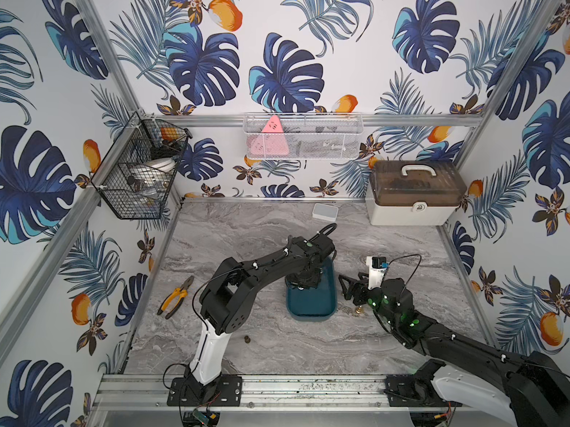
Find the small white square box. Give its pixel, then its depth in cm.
(326, 212), 117.4 cm
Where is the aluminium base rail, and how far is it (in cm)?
(277, 391), 77.3 cm
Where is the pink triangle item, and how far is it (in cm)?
(269, 142), 89.9 cm
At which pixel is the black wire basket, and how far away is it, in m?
(136, 177), 0.829 m
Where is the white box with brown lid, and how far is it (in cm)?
(400, 193), 104.6 cm
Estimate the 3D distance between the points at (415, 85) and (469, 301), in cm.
76.0
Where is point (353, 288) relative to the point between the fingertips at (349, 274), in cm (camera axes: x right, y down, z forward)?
-0.7, 2.3, -9.3
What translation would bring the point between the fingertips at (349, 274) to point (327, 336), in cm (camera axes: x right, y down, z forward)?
-6.6, 19.8, 1.7
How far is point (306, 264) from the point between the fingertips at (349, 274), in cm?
22.9
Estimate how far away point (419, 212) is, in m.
1.040
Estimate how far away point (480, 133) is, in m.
0.967
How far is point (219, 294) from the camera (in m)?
0.546
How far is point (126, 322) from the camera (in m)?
0.902
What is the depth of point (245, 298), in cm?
50.6
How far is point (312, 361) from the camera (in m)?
0.814
